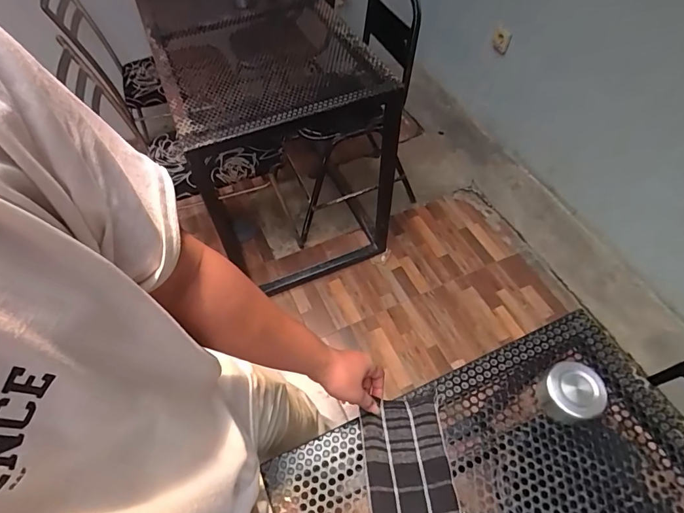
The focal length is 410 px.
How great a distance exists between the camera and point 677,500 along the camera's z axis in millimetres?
566

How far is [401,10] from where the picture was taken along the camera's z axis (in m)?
1.289

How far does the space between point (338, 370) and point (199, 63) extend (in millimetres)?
1416

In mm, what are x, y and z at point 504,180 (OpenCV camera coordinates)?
(697, -328, 1806)

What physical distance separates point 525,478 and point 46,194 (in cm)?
65.4

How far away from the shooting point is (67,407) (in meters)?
0.221

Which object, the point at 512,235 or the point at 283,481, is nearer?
the point at 283,481

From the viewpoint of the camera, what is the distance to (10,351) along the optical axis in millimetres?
186

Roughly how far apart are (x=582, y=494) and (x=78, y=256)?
26.51 inches

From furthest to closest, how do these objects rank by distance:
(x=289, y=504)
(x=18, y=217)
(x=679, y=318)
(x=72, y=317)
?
(x=679, y=318)
(x=289, y=504)
(x=72, y=317)
(x=18, y=217)

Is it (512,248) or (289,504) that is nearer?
(289,504)

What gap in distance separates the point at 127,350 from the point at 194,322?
0.120 m

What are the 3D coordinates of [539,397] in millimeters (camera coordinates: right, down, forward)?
(301, 215, 642)

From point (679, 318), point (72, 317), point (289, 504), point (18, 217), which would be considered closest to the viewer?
point (18, 217)

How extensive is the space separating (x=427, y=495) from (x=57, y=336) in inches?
20.74

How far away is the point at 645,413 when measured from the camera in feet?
2.067

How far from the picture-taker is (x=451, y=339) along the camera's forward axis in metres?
1.460

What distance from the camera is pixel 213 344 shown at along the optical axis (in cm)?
43.3

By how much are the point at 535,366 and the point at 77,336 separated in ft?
2.143

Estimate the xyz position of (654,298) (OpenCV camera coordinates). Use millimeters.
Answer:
(1138, 154, 1551)

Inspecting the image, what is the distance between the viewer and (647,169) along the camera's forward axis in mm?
1657

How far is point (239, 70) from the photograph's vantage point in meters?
1.642

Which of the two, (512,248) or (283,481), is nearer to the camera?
(283,481)
